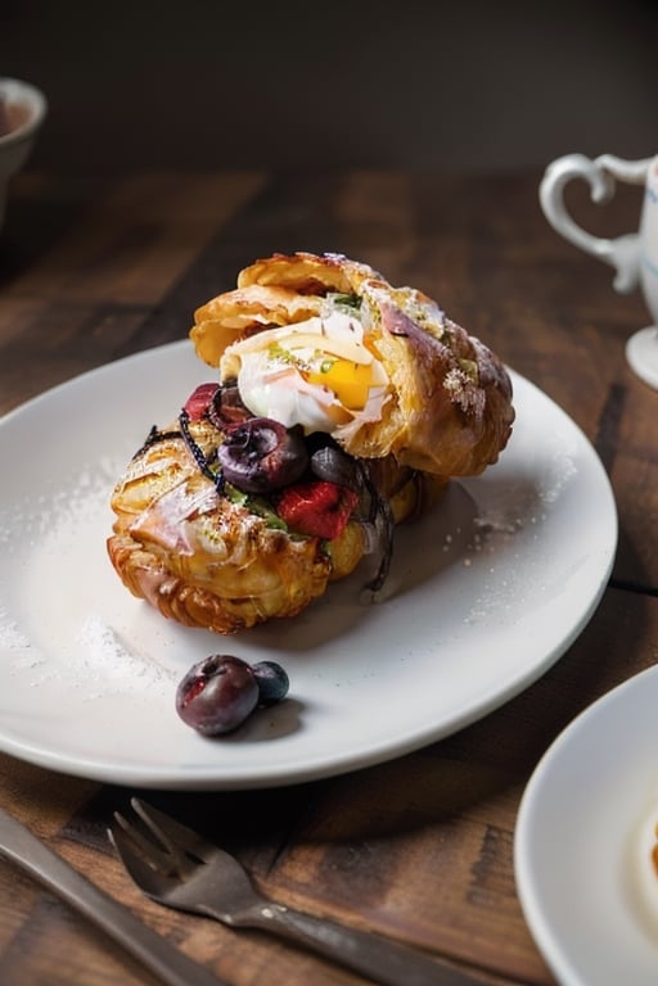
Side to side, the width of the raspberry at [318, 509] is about 2.3 centimeters.
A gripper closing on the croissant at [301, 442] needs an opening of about 9.4 centimeters.
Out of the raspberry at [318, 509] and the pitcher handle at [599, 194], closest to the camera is the raspberry.
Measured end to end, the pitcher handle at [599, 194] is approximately 6.0 centimeters.
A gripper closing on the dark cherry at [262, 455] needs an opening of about 2.7 centimeters.
